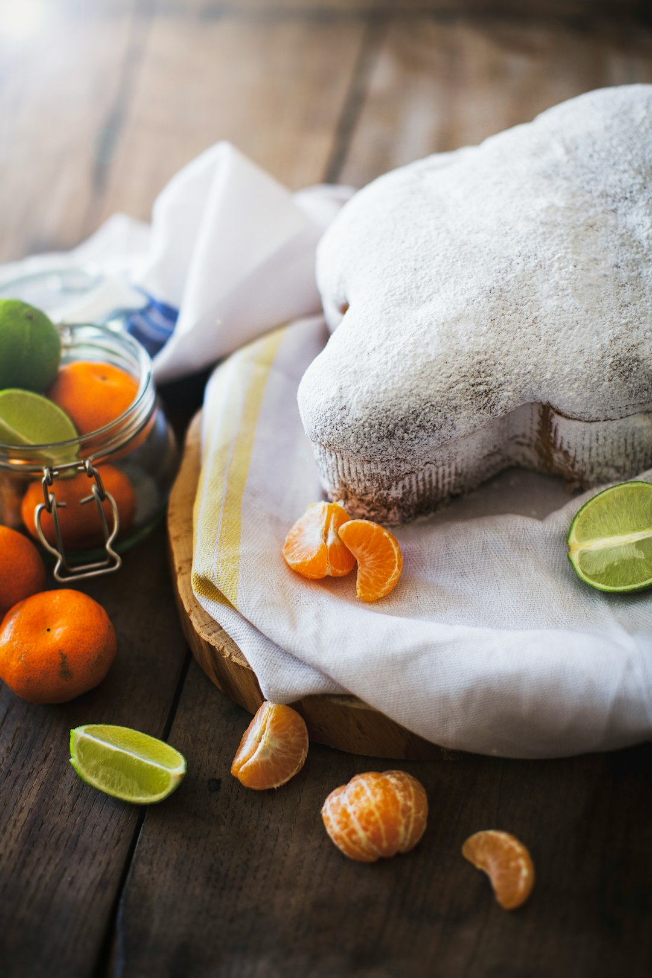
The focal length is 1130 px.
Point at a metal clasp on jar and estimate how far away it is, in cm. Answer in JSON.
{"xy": [53, 509], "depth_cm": 49.1}
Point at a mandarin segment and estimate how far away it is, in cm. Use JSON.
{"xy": [377, 815], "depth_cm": 42.6}
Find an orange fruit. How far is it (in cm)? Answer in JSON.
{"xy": [78, 514], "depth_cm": 50.9}
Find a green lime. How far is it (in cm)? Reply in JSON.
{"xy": [126, 763], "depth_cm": 45.4}
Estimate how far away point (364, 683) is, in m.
0.443
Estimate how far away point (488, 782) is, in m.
0.448
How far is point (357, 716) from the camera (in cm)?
45.2
